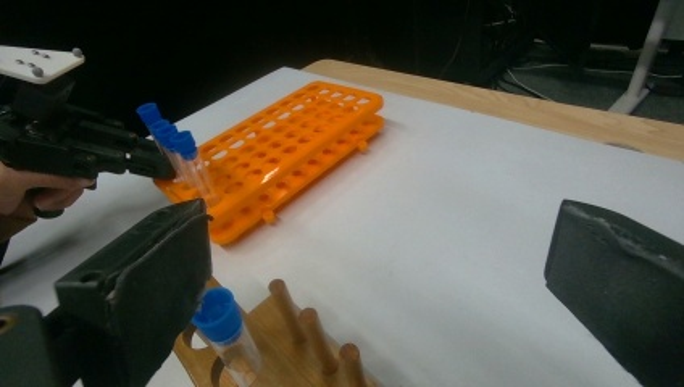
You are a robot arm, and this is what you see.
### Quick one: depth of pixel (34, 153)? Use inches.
10.9

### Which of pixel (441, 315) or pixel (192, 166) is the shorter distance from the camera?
pixel (441, 315)

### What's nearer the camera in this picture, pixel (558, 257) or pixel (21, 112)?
pixel (558, 257)

